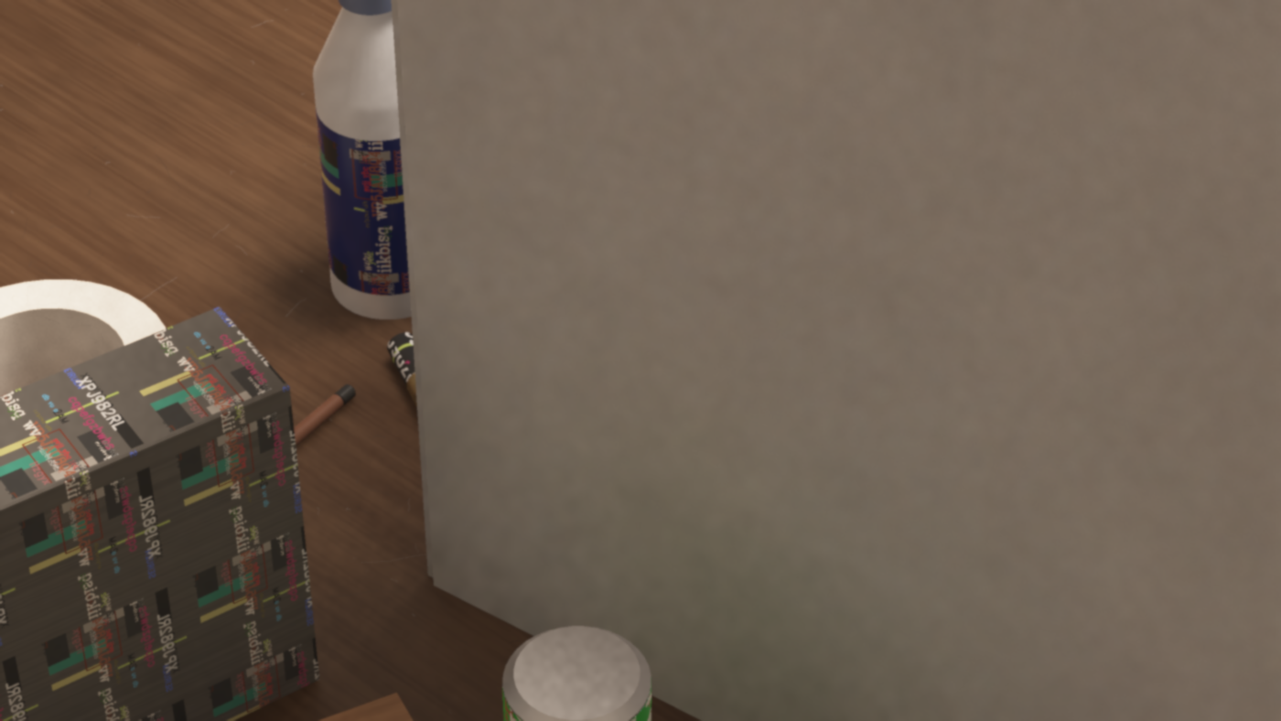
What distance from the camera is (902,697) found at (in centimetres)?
113.3

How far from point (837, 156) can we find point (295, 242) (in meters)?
0.514

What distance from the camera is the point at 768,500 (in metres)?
1.112

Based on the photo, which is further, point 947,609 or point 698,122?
point 947,609

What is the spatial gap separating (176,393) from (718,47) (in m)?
0.265

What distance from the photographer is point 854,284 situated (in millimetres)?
1020

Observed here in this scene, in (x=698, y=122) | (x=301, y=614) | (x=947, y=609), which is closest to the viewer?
(x=698, y=122)

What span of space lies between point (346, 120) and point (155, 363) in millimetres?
232

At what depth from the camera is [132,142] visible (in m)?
1.508

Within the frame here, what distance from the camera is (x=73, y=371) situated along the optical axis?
1.129 meters

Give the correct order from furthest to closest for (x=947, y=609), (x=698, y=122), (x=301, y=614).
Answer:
(x=301, y=614) → (x=947, y=609) → (x=698, y=122)

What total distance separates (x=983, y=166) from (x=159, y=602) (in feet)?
1.270

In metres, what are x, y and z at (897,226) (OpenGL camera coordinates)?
(0.086, 0.045, -0.993)

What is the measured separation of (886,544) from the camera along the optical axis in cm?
108.8

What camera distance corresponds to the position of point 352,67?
1319 millimetres

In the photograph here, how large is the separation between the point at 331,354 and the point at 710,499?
0.311 meters

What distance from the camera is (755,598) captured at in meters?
1.151

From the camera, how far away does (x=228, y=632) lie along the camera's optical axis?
1.183m

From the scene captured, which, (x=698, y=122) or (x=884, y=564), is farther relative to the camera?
(x=884, y=564)

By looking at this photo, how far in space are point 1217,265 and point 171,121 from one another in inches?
29.00

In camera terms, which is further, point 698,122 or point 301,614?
point 301,614

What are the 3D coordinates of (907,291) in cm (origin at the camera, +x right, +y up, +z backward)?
(9.0, 2.3, -100.7)

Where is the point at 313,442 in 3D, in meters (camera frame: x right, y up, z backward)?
(-0.148, -0.037, -1.341)
